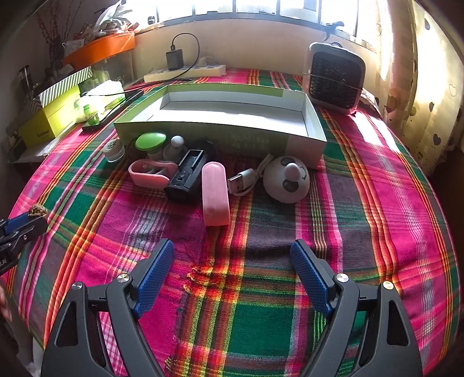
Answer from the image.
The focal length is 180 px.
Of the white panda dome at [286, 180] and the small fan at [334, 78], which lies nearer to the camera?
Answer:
white panda dome
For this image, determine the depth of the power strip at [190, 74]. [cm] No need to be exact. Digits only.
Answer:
41
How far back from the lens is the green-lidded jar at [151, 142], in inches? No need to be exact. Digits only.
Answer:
6
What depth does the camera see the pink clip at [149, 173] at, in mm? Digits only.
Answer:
151
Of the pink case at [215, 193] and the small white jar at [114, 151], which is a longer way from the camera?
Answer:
small white jar
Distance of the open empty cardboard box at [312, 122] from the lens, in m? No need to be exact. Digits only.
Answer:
0.19
